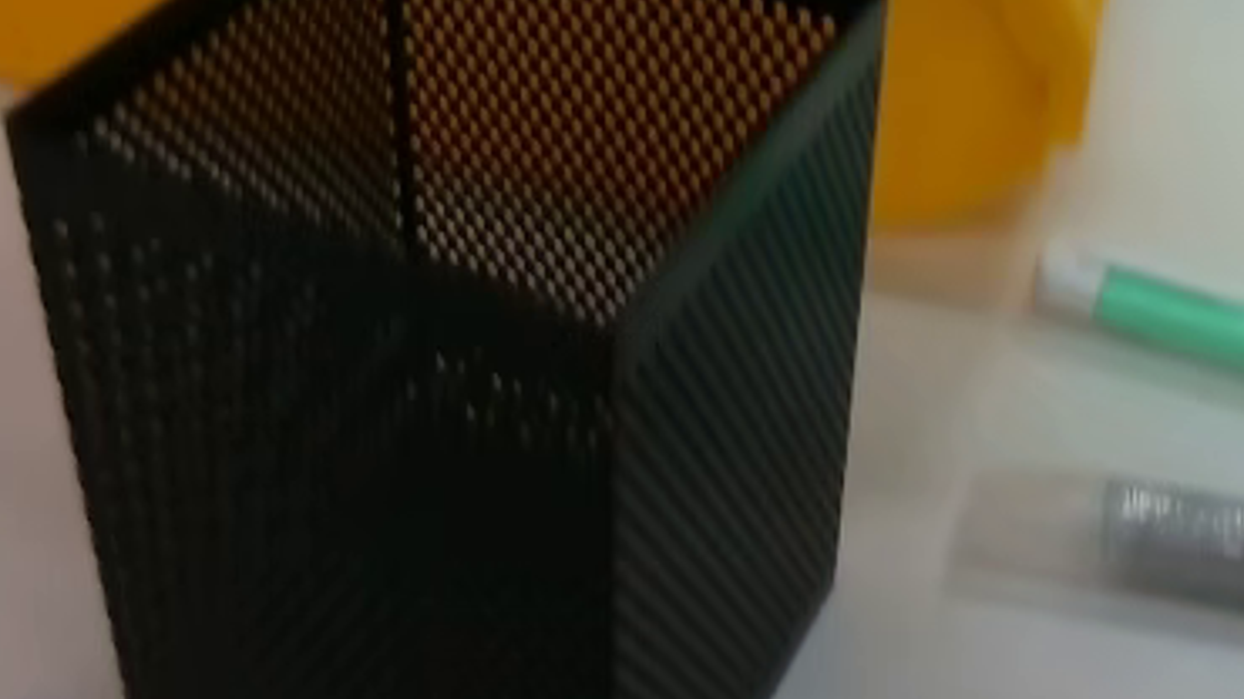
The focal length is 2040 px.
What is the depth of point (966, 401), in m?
0.337
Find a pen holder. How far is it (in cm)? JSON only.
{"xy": [452, 230], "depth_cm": 29.2}
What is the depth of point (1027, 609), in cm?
30.3
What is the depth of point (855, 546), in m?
0.310
